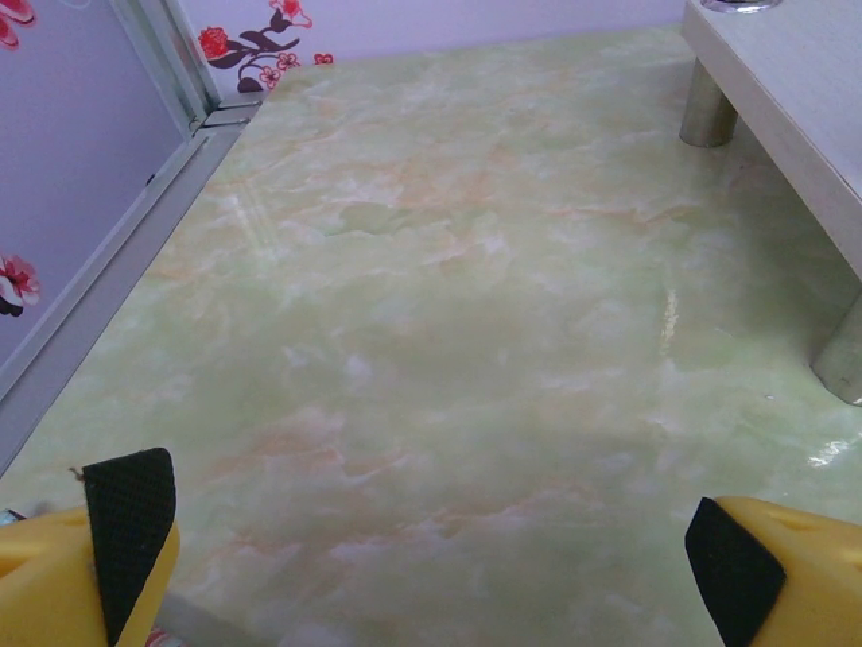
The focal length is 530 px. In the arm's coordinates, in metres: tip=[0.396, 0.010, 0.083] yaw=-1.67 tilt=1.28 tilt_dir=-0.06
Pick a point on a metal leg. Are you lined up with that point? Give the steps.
Metal leg: pixel (710, 115)
Spot straight below the gripper: (473, 607)
Offset right in the picture ≈ 0.128 m
Offset up in the picture ≈ 0.211 m
Picture right, in the arm's axes = (cos(yaw), sin(yaw)) = (cos(-1.67), sin(-1.67)) = (-0.099, -0.995)
Picture up, in the arm's axes = (-sin(yaw), cos(yaw)) = (0.995, -0.099)
Move = offset right × picture right + offset up × picture up = 0.128 × (-0.099, -0.995) + 0.211 × (0.995, -0.099) = (0.197, -0.148) m
Goal = tip + move = (0.396, 0.010) + (0.197, -0.148) = (0.593, -0.138) m
Distance to move = √(0.197² + (-0.148)²) = 0.246 m
Lined up (within 0.02 m)? 0.246 ≥ 0.02, so no
